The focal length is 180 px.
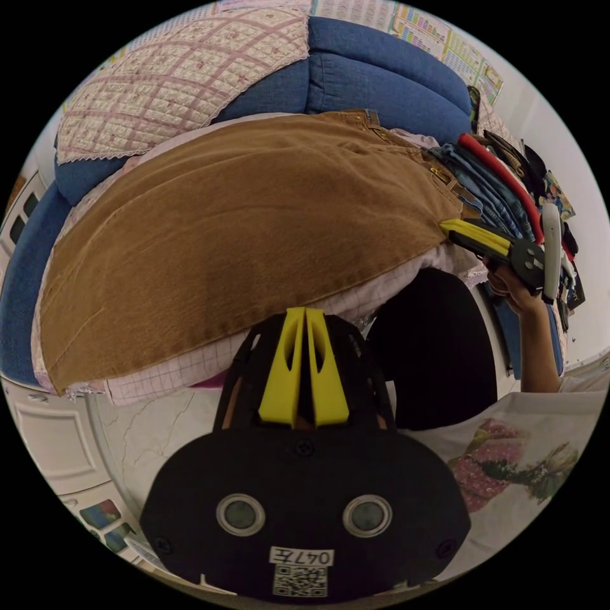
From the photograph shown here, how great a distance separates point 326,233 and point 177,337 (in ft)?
1.020

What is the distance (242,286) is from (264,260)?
0.186 feet

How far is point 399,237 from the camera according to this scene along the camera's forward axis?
0.319m

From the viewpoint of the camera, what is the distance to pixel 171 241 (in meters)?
0.265

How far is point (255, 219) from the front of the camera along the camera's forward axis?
0.296m

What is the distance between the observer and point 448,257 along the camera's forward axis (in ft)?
1.238

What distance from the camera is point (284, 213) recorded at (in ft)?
1.006

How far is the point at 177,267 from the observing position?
0.256 m

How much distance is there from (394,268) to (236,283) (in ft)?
0.919

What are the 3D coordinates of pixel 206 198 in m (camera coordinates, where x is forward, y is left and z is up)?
(0.293, 0.217, 0.236)

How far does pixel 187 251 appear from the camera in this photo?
10.43 inches

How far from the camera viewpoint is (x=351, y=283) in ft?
0.953

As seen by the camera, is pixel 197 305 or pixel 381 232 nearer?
pixel 197 305

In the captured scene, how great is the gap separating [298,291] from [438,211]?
19.02 inches

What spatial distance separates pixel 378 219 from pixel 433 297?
0.655ft

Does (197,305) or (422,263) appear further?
(422,263)

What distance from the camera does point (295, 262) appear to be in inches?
11.26

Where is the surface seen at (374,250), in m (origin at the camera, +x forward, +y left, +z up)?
(0.306, -0.121, 0.112)

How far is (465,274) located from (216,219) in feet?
2.244

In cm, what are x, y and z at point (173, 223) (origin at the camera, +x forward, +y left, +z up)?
(27.3, 27.8, 17.8)
